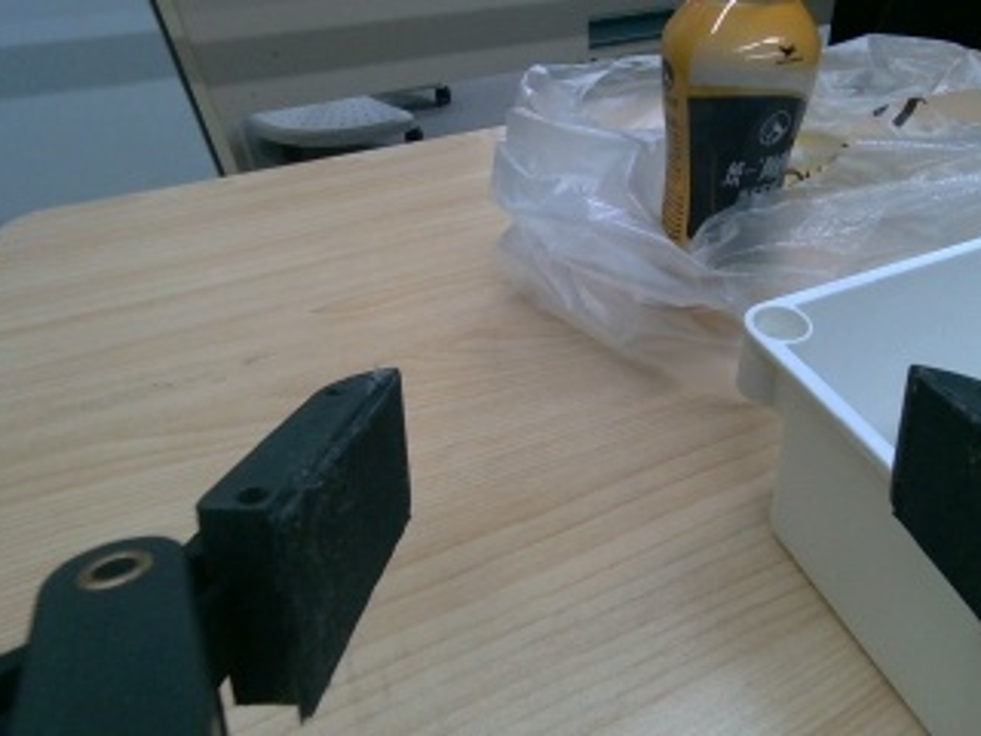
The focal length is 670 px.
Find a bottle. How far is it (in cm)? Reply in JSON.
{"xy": [737, 118], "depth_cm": 24.0}
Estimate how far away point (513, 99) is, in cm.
211.9
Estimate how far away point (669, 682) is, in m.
0.194
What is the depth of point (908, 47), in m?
0.357
